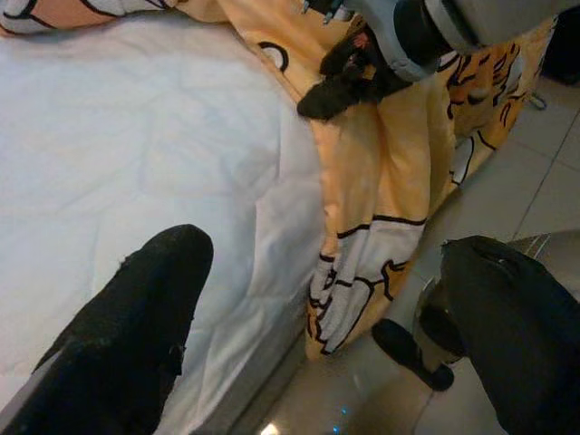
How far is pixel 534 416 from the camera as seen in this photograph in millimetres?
64

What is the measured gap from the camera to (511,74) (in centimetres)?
50.1

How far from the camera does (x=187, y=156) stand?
314 millimetres

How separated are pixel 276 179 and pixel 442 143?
233mm

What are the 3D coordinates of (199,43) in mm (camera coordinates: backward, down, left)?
(-375, -177, 96)

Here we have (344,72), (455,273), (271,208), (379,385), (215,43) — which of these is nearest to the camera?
(455,273)

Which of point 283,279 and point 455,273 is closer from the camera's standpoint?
point 455,273

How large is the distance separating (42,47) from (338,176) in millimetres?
328

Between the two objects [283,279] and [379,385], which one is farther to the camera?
[379,385]

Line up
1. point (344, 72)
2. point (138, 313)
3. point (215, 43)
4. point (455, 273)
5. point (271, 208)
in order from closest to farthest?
point (138, 313) < point (455, 273) < point (344, 72) < point (271, 208) < point (215, 43)

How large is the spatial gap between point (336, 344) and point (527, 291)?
42.6 centimetres

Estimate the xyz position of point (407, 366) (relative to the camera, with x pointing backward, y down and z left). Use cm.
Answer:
(-78.7, 31.8, -24.2)

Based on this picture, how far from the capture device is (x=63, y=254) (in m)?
0.269

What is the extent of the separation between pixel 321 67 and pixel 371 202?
5.62 inches

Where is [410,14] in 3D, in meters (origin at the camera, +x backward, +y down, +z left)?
(-0.233, -0.129, -0.074)

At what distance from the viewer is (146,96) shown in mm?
341

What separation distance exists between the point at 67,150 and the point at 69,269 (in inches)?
4.31

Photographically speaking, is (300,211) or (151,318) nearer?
(151,318)

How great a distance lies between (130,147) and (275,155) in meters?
0.124

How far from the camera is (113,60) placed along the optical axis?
0.363 meters

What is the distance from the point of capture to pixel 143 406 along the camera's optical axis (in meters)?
0.066

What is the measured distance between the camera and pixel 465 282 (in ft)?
0.289

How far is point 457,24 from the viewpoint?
21.8 centimetres
